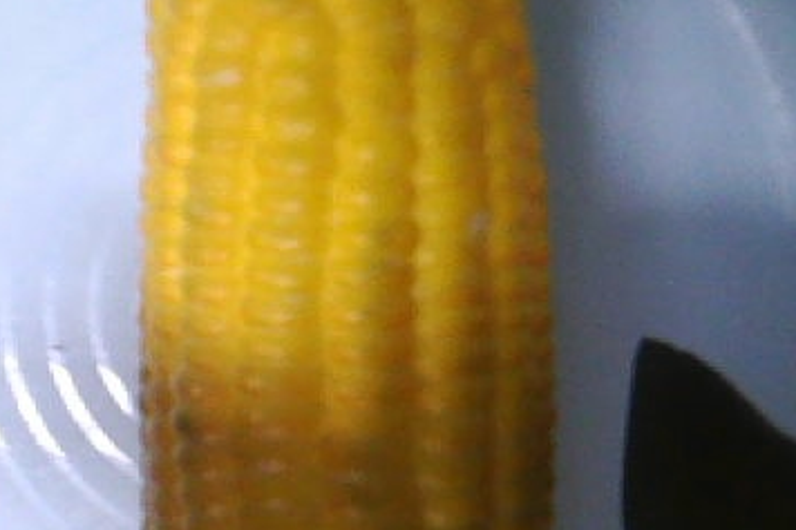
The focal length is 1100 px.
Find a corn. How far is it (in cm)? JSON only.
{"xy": [349, 419], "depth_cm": 10.5}
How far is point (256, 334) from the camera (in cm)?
10.7
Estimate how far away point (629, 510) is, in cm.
12.1
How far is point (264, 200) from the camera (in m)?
0.106
